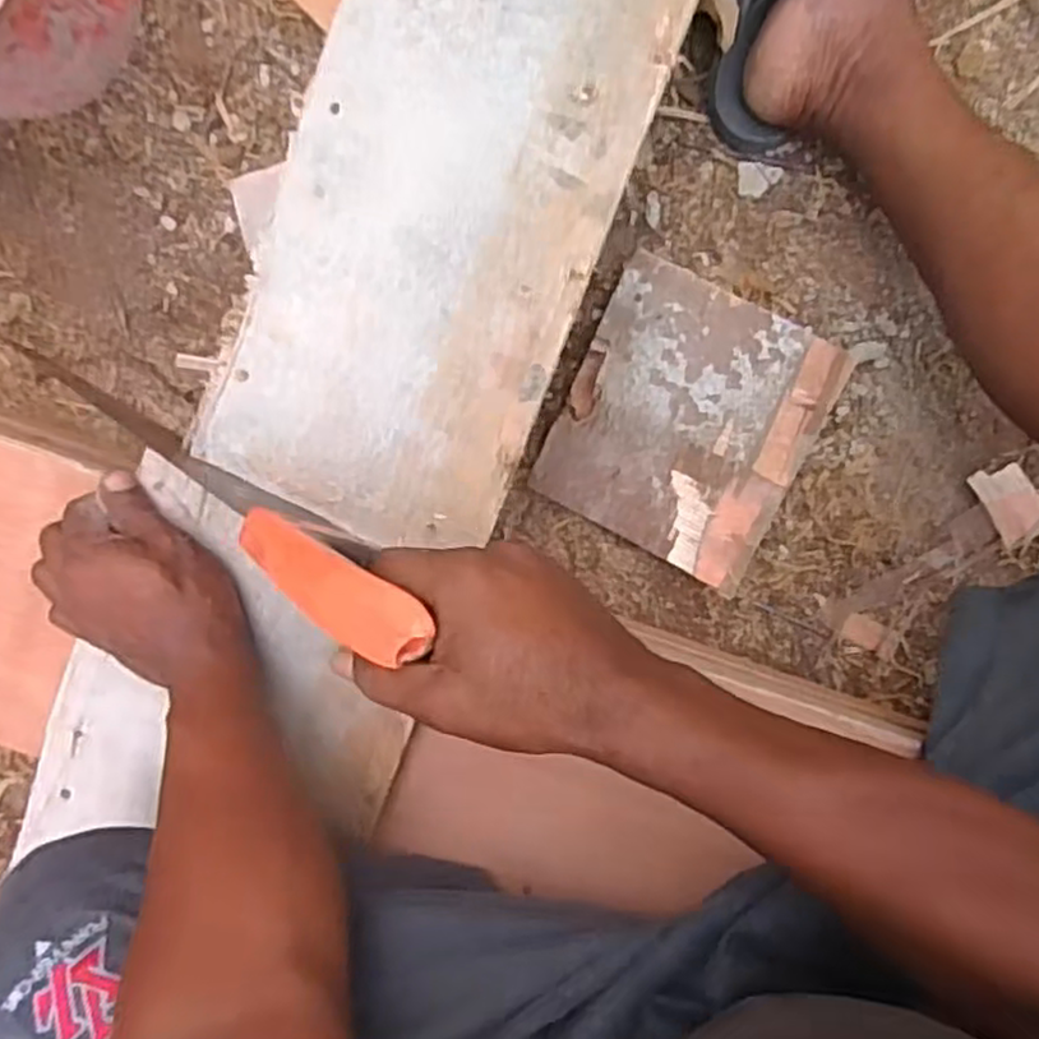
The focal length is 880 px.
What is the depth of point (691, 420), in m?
0.64
